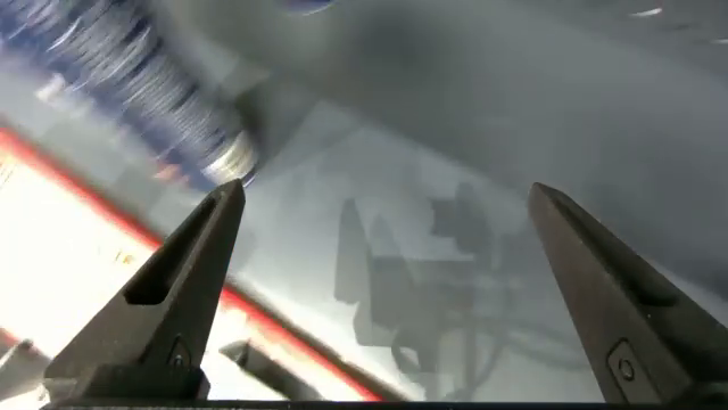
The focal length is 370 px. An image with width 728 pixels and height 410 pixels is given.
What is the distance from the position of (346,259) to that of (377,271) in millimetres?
22

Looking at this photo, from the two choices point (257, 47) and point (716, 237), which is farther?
point (257, 47)

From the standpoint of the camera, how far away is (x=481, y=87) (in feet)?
0.937

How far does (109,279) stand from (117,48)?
17.4cm

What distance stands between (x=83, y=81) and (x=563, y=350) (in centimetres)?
27.7

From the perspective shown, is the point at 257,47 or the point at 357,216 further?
the point at 257,47

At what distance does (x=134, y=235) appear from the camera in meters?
0.257

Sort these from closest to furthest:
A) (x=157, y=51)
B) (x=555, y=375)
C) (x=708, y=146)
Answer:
1. (x=157, y=51)
2. (x=555, y=375)
3. (x=708, y=146)

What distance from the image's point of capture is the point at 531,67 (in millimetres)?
289

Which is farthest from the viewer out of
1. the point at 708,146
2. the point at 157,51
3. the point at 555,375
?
the point at 708,146

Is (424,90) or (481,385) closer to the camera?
(481,385)

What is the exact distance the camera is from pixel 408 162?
0.268 m

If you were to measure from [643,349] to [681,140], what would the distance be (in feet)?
0.874

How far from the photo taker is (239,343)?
23.9 cm

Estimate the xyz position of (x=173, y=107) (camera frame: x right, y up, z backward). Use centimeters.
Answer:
(-9.0, 4.6, -17.7)

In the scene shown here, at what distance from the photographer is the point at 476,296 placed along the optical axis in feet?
0.768

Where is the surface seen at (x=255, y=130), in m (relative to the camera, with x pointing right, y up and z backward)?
(-0.082, 0.056, -0.283)

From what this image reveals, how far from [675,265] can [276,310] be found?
0.255 metres

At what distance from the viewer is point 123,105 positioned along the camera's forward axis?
0.160 meters

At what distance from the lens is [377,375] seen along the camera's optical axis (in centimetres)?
22.2

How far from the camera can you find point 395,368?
0.223 meters

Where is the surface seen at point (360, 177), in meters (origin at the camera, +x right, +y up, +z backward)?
(-0.002, 0.019, -0.266)

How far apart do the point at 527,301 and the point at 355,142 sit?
158mm
